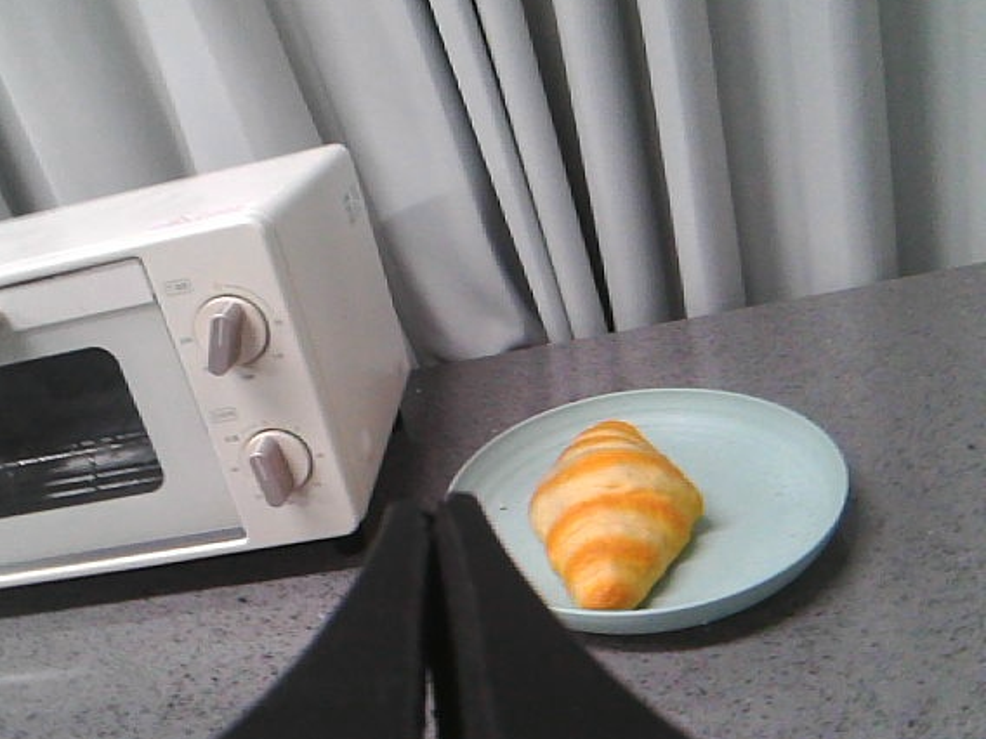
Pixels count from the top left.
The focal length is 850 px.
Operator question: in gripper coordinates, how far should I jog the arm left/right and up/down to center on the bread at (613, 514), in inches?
right 3.3 inches, then down 5.7 inches

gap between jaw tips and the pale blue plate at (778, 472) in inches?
14.8 inches

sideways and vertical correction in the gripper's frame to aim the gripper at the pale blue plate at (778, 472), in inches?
right 7.1 inches, then down 6.1 inches

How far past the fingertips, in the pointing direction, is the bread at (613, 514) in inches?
9.3 inches

